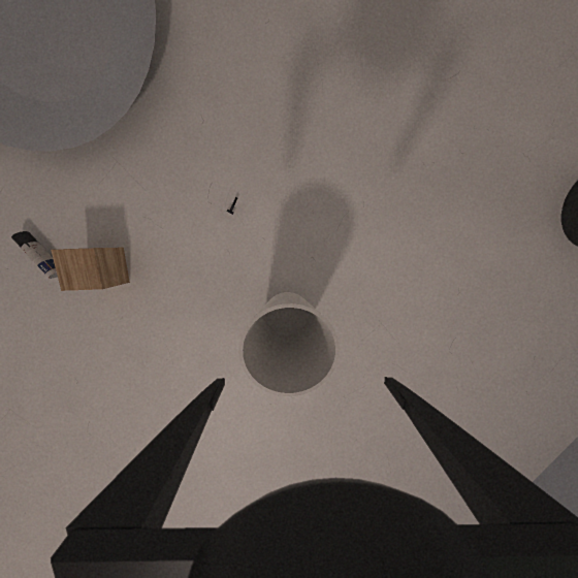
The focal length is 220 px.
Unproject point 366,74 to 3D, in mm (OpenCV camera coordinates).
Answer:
(75, -206, 212)

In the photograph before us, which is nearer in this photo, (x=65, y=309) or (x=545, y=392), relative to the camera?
(x=65, y=309)

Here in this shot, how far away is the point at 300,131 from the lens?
22.0 centimetres

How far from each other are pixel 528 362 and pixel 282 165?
383mm

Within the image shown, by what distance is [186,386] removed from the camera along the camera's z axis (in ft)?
0.90

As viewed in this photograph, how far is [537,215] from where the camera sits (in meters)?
0.24

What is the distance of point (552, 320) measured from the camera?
0.27m

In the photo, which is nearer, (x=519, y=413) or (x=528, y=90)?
(x=528, y=90)

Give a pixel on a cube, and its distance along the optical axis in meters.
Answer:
(90,267), 0.204 meters

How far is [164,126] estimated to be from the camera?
0.710 feet

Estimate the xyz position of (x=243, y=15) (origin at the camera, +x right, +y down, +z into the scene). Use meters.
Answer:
(-0.042, -0.248, 0.200)

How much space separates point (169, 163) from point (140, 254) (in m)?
0.10

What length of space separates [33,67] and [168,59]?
0.12 meters

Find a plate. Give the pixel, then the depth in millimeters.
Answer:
(70, 68), 202 millimeters

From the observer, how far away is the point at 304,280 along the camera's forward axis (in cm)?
25.0

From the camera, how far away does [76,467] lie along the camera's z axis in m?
0.29

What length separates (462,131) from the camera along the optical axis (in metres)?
0.22

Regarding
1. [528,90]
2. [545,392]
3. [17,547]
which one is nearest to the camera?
[528,90]

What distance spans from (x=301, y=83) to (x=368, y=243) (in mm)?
169

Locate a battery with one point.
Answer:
[36, 253]
